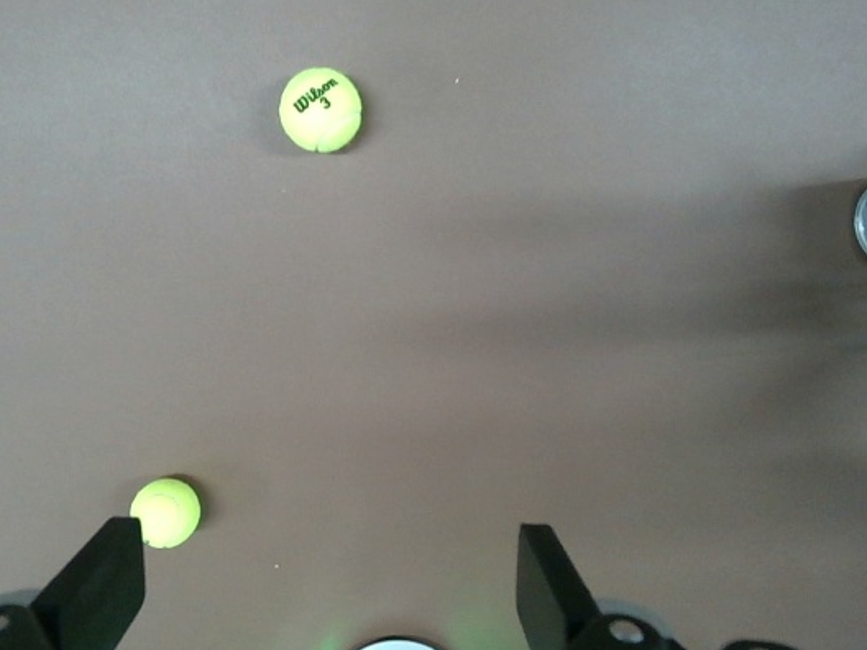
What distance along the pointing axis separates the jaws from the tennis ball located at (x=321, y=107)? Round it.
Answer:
About 36 centimetres along the axis.
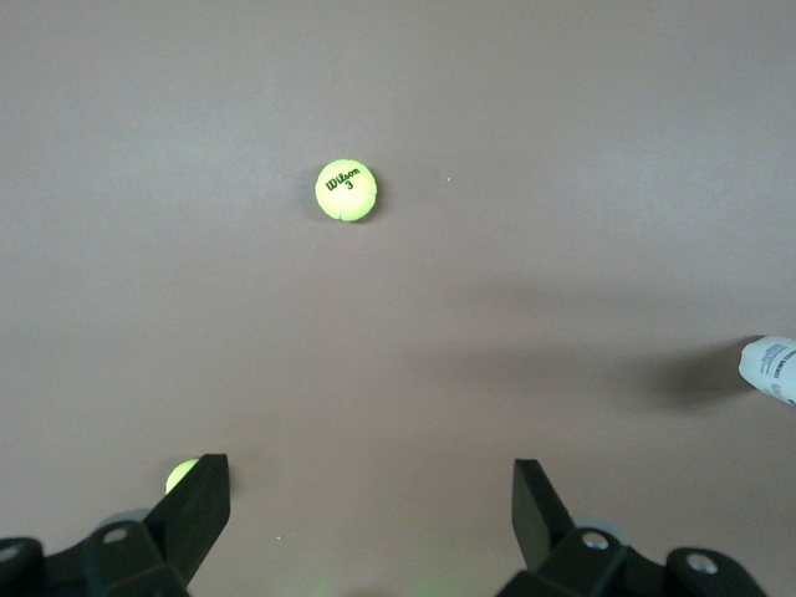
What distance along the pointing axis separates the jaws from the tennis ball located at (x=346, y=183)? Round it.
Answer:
About 37 centimetres along the axis.
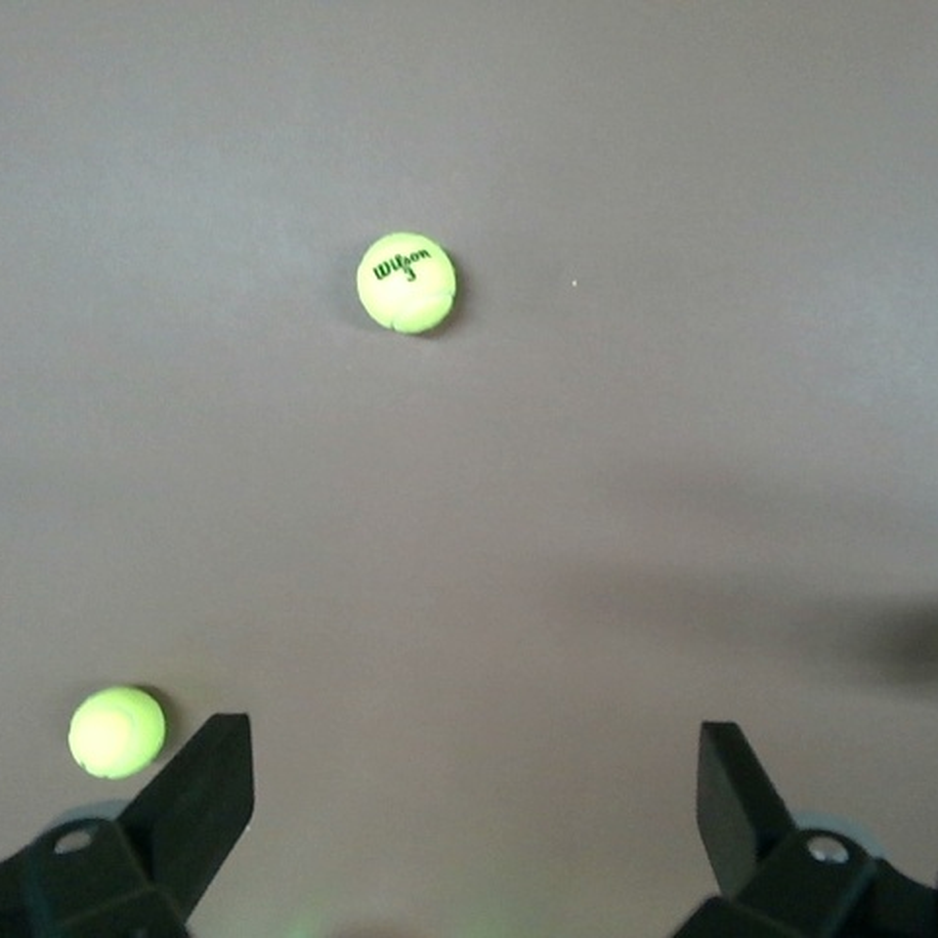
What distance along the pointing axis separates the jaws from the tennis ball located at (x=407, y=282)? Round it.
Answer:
About 36 centimetres along the axis.
